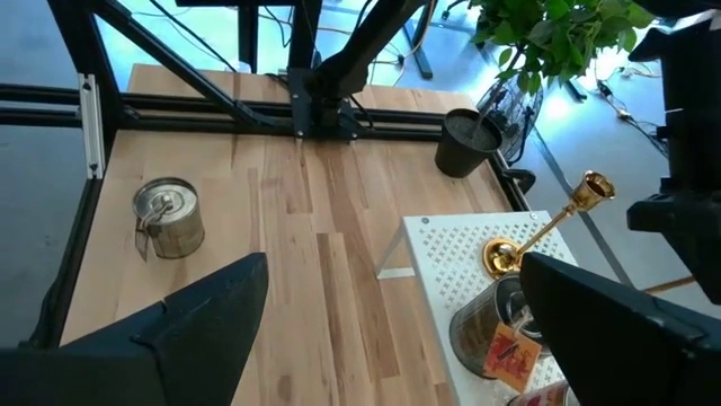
The distance between the lens and the point at (435, 113) is 33.8 in.
The distance from the point at (250, 89) to the point at (326, 46) is 78.8 in.
In this photo, of the point at (46, 325) and the point at (133, 35), the one closer to the camera is the point at (46, 325).
Along the camera's viewing axis, the point at (331, 144) is 28.9 in out.
The distance from the camera to the point at (326, 46) is 101.2 in.
The point at (435, 113) and the point at (439, 59) sit about 85.8 in from each other.
The straight-line distance between the point at (46, 325) and the point at (133, 35) is 15.5 in.
The distance from the camera to the point at (439, 59) is 110.4 in.
